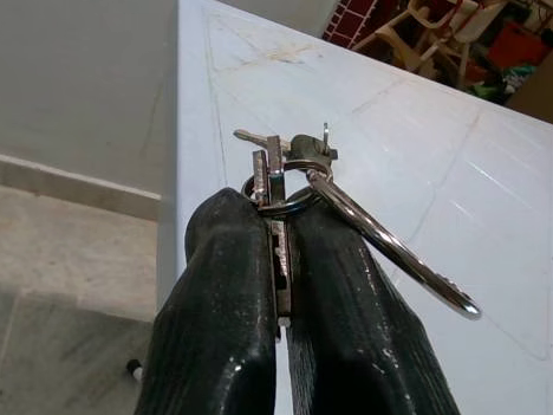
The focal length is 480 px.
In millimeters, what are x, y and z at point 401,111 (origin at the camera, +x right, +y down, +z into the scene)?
(144, -112, 568)

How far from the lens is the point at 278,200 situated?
0.308 feet

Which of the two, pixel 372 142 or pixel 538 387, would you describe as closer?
pixel 538 387

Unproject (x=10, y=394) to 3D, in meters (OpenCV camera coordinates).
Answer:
(-0.487, 0.341, 0.851)

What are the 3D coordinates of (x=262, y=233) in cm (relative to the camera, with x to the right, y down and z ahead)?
(-0.2, 0.4, 7.9)

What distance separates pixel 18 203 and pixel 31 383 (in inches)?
18.33

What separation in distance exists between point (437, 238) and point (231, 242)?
337mm

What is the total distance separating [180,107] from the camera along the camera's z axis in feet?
1.20

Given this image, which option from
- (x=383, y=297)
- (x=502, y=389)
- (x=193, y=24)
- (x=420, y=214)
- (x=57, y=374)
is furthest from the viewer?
(x=57, y=374)

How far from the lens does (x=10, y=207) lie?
3.677 feet

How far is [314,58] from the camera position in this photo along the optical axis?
58.2 centimetres

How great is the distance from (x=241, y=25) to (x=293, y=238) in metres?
0.53

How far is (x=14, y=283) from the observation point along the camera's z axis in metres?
0.99

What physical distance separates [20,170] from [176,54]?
89.0 centimetres

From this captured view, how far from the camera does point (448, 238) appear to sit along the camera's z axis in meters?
0.39

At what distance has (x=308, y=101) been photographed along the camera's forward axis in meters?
0.48

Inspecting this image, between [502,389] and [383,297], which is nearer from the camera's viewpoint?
[383,297]

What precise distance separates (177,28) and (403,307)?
475 millimetres

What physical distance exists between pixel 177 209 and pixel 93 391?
0.78 metres

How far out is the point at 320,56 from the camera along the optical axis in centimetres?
60.0

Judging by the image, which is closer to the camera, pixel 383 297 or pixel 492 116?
pixel 383 297

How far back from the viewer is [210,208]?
88 millimetres

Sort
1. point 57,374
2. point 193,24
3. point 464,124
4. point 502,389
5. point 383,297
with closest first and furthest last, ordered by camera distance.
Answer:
point 383,297 → point 502,389 → point 193,24 → point 464,124 → point 57,374
